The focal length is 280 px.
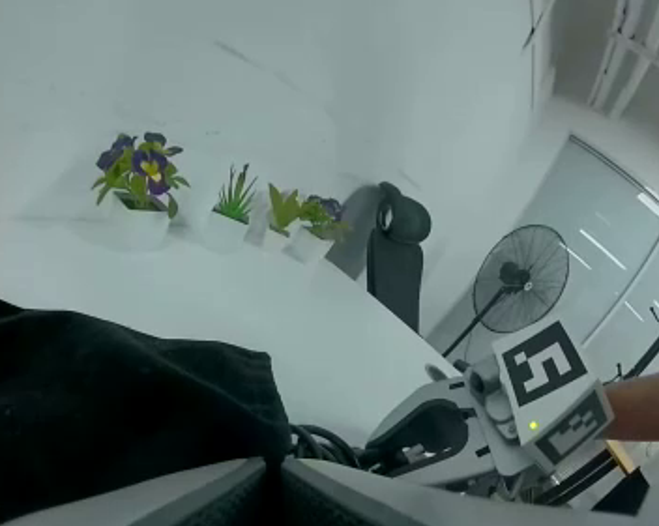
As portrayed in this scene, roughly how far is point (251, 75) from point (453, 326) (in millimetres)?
2553

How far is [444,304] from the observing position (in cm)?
244.7

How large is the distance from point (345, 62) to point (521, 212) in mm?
2498

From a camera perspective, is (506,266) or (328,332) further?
(506,266)

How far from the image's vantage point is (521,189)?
2349 mm

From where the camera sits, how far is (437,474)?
0.597 feet

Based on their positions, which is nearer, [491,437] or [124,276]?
[491,437]

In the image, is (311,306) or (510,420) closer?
(510,420)

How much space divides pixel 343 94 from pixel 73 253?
605 mm

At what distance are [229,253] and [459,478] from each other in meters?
0.46

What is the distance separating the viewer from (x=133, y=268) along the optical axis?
0.31 meters

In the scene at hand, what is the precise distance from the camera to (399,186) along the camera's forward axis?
1050 mm

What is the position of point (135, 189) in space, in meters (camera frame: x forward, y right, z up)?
(0.295, -0.227, 0.098)

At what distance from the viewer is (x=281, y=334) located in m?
0.36

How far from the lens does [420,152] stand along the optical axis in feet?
3.36

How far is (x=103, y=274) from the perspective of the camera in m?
0.27

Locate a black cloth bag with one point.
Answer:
(12, 403)

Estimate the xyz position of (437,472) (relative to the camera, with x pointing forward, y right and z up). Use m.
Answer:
(0.183, 0.092, -0.158)
